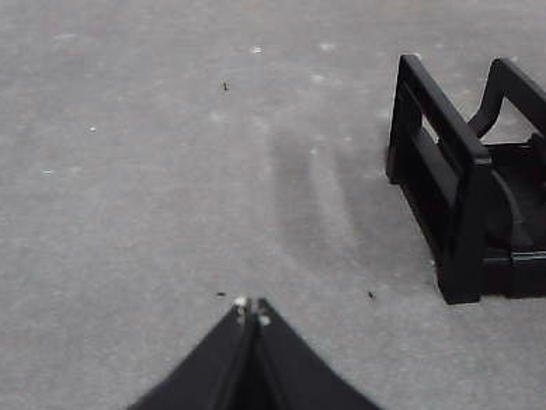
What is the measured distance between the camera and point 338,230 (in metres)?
0.349

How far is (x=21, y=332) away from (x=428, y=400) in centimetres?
17.7

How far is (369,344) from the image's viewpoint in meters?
0.281

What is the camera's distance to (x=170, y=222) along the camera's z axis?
0.354m

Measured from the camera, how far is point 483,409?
0.833ft

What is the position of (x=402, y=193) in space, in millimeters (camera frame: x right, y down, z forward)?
(76, -7, 380)

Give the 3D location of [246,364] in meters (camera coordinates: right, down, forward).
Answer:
(-0.004, 0.027, 0.107)

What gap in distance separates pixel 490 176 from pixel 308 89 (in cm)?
25.9

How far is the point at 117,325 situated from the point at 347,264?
11.7 cm

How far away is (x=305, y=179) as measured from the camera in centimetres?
39.3

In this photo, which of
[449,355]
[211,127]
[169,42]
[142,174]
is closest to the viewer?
[449,355]

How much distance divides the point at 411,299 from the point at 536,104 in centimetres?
11.4

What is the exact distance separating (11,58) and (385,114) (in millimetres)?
330

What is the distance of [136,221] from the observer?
355mm

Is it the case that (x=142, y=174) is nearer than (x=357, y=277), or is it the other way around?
(x=357, y=277)

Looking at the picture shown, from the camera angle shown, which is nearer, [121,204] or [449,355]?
[449,355]

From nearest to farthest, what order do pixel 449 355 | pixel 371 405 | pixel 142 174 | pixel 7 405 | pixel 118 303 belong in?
pixel 371 405 < pixel 7 405 < pixel 449 355 < pixel 118 303 < pixel 142 174

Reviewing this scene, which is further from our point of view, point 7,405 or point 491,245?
point 491,245

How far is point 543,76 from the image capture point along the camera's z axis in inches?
20.62

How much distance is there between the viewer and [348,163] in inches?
16.07

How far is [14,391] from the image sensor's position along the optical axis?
0.258m

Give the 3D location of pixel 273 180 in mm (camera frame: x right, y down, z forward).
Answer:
(0, -15, 391)

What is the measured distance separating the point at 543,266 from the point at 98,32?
470 mm
